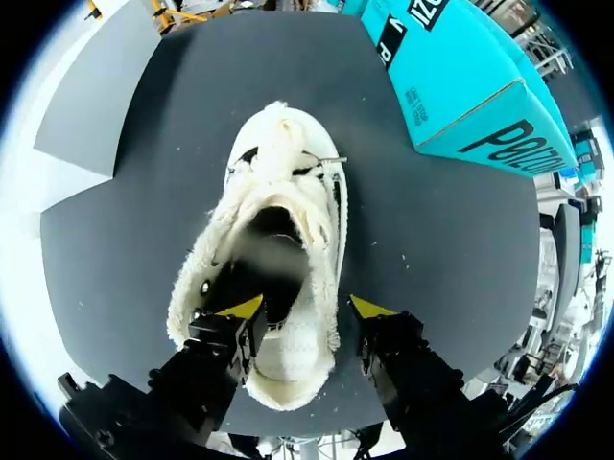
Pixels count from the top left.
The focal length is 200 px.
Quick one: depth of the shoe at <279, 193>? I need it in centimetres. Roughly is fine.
10 cm
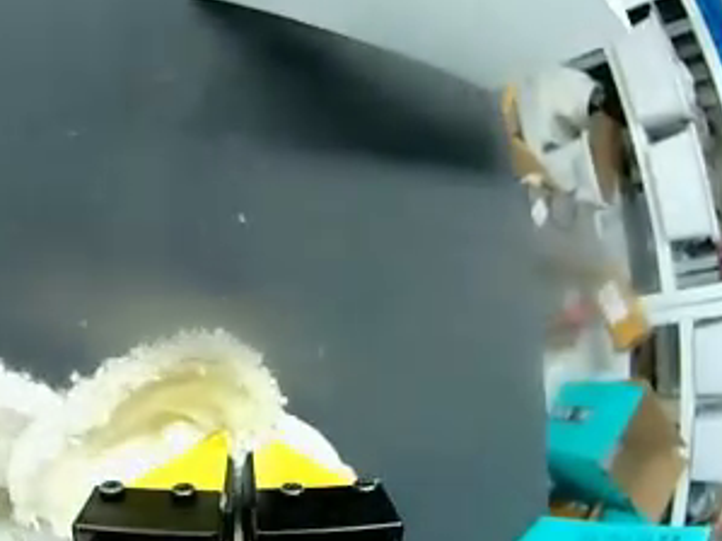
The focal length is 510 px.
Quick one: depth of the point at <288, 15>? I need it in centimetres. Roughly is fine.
25 cm
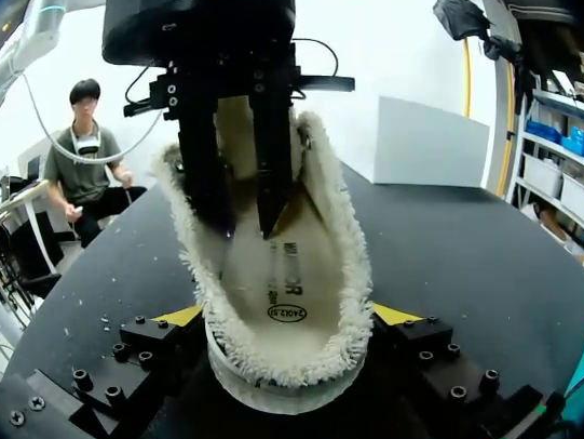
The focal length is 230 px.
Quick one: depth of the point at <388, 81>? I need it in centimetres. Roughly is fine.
131 cm
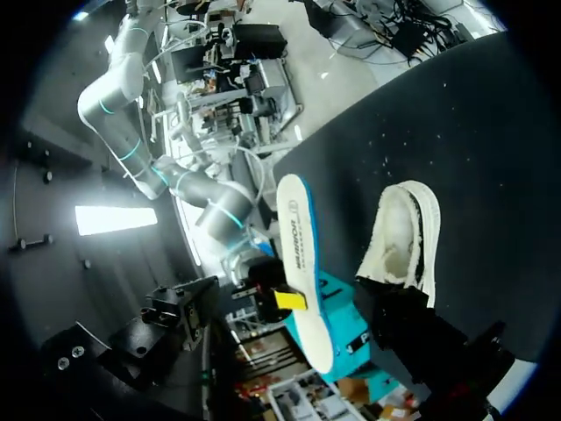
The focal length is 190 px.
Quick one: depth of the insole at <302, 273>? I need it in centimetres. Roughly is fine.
18 cm
